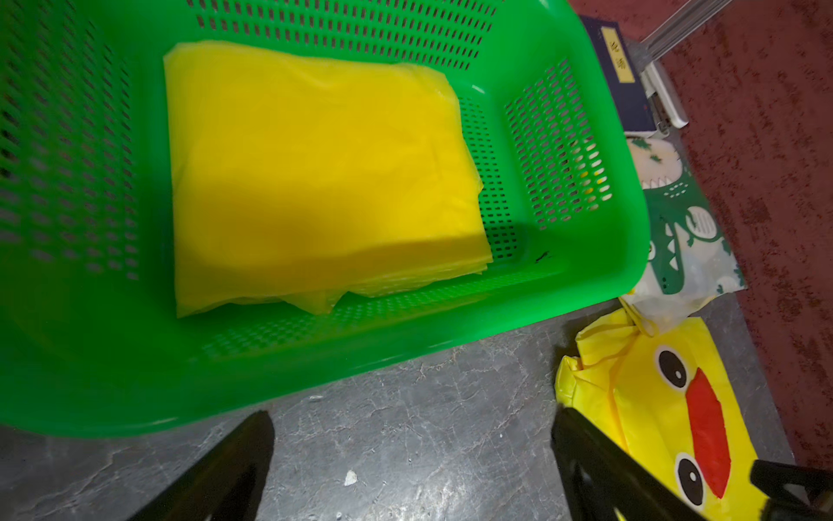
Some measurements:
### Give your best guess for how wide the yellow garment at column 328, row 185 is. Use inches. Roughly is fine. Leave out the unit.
9

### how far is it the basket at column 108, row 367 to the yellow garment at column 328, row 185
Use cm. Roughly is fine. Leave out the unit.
14

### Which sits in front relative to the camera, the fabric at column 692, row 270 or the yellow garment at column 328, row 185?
yellow garment

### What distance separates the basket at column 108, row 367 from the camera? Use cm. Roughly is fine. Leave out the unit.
10

